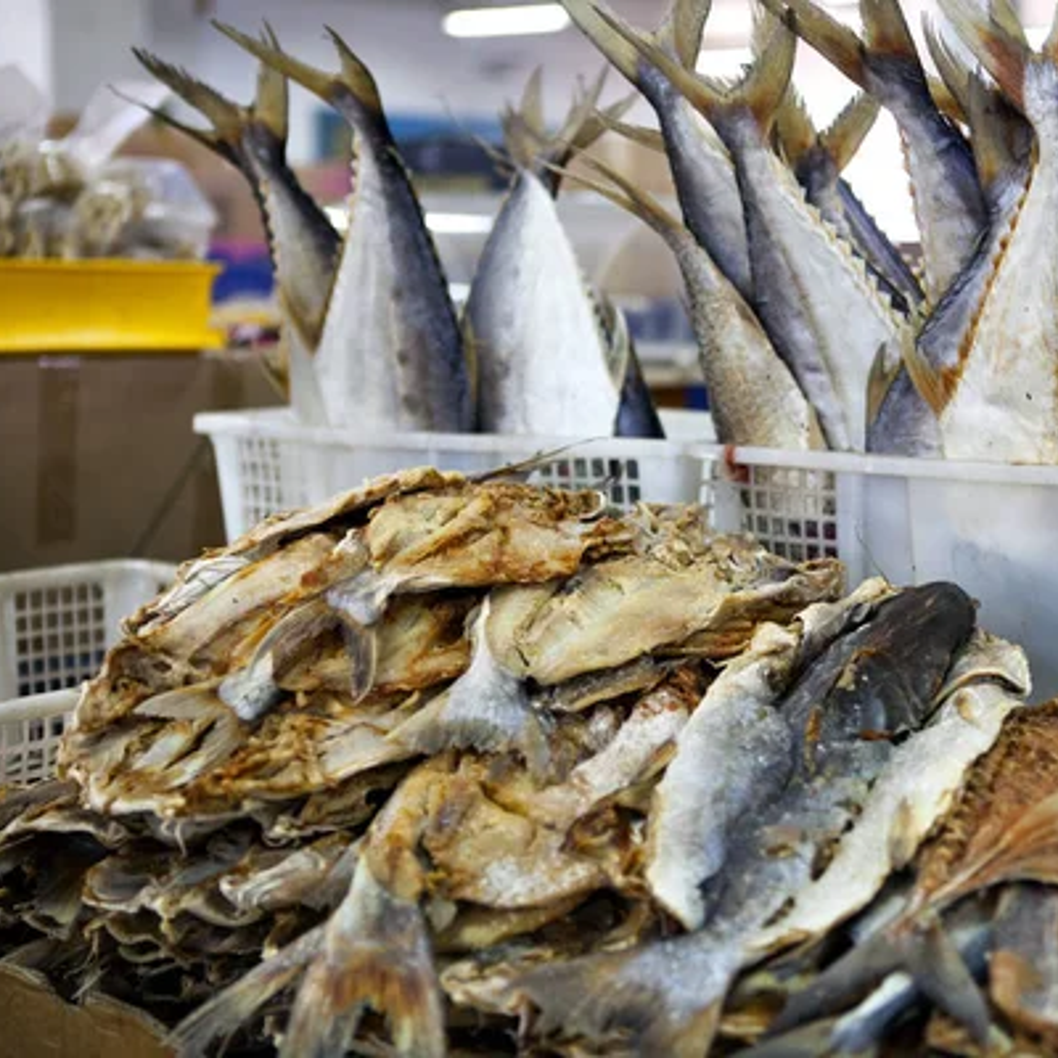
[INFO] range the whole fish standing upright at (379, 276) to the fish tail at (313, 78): 17 cm.
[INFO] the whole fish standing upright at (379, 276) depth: 202 cm.
